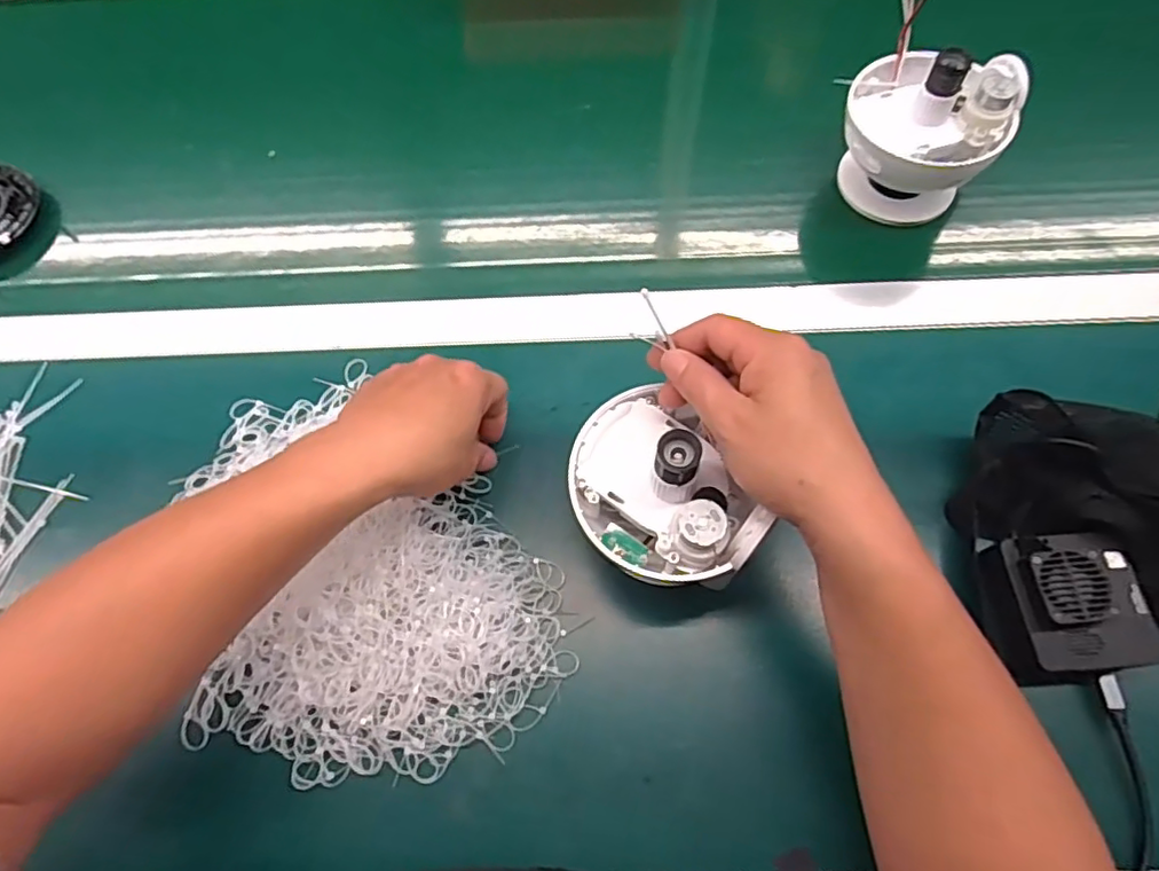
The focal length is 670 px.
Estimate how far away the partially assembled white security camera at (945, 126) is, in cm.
51.6
